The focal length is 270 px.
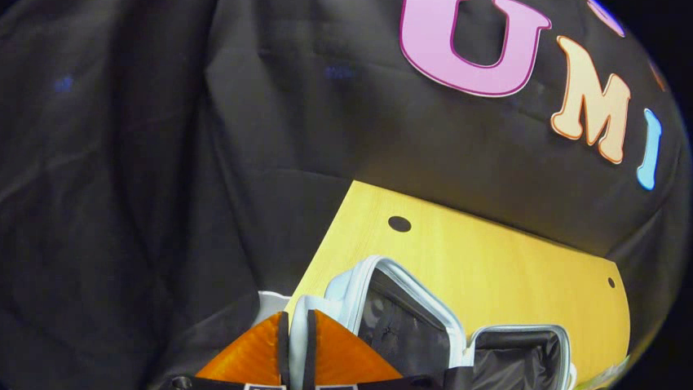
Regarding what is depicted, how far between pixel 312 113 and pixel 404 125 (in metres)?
0.210

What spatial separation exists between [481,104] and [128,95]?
0.668m

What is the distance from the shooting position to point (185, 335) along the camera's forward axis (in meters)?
0.586

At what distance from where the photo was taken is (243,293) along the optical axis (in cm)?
83.5

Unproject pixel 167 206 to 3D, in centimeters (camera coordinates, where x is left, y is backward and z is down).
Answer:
(39.2, -47.7, 2.5)

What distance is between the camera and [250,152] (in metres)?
0.635

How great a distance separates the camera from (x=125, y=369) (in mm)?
330

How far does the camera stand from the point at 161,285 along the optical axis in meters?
0.483

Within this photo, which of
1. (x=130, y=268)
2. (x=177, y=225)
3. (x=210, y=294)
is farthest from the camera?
(x=210, y=294)

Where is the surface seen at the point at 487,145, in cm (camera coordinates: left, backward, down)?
(-31.4, -50.8, -12.5)

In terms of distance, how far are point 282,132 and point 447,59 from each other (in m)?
0.426

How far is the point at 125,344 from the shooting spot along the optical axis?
1.155 feet

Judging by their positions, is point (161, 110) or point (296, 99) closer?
point (161, 110)

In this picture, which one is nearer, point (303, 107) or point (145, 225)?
point (145, 225)

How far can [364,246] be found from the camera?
1.561ft

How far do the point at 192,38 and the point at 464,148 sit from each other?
0.643 m

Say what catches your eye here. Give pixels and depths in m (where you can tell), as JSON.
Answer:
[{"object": "wooden table", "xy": [500, 268], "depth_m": 0.470}, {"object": "suitcase", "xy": [457, 341]}]

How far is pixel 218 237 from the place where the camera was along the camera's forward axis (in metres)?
0.681
